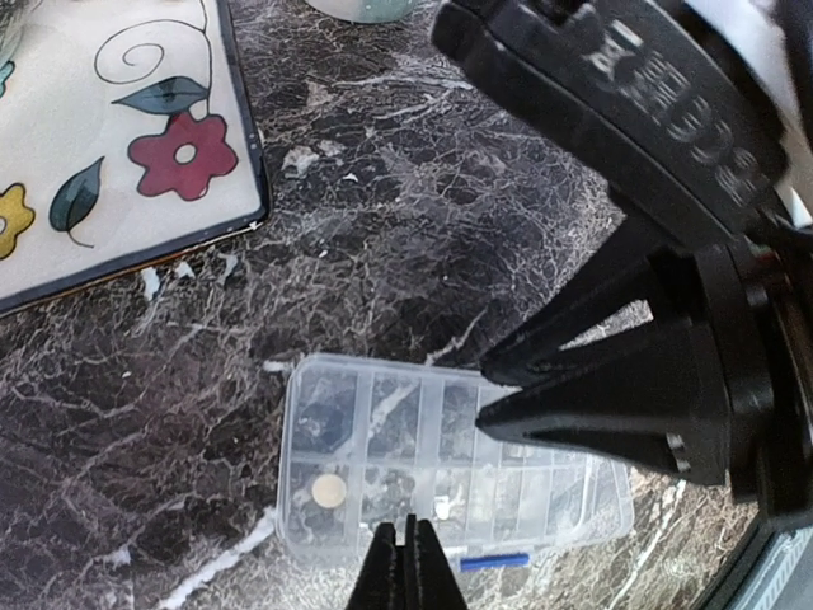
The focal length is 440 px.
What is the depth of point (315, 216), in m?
0.165
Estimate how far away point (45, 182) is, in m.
0.124
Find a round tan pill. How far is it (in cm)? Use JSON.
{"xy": [328, 489], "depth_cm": 14.7}
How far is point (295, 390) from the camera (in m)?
0.150
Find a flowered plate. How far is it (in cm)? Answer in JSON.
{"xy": [131, 162], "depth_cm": 13.6}
